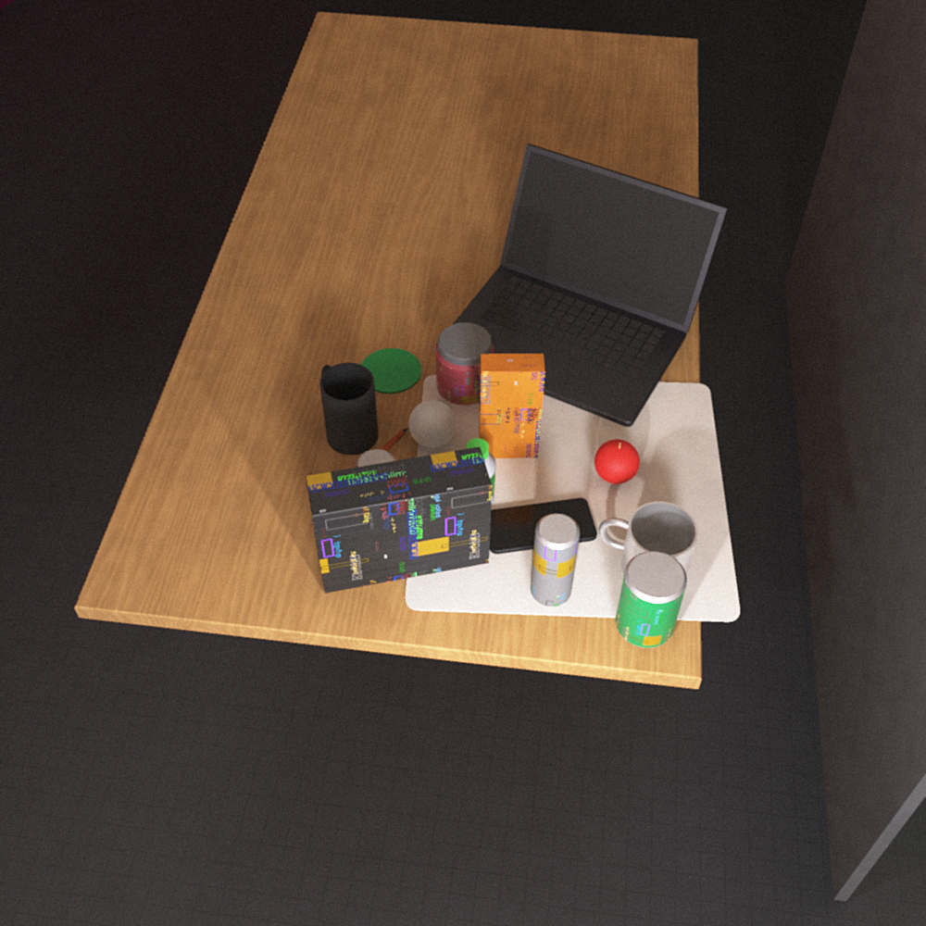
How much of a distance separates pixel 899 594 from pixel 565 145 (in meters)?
0.99

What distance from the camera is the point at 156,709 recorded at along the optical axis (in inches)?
80.88

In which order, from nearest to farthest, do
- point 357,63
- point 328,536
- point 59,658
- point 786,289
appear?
point 328,536
point 59,658
point 357,63
point 786,289

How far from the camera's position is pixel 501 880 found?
186.2cm

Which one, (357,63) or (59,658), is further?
(357,63)

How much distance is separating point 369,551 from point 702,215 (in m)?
0.72

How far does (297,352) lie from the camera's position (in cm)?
175.2

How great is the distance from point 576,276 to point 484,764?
851mm

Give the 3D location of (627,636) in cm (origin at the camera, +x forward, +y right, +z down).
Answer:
(141.3, 20.3, 21.4)

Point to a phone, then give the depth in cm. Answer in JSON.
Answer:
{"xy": [524, 519], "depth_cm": 153.6}

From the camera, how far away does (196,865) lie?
1.88m

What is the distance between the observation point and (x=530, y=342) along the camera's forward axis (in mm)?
1749

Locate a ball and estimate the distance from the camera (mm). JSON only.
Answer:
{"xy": [431, 423], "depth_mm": 1578}

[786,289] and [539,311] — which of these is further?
[786,289]

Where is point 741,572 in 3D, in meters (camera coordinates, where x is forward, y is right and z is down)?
(2.252, 0.548, 0.216)

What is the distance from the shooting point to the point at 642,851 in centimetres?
189.4

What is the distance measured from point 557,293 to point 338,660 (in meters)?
0.80

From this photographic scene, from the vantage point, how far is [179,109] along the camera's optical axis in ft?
10.71

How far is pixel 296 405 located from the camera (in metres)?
1.68
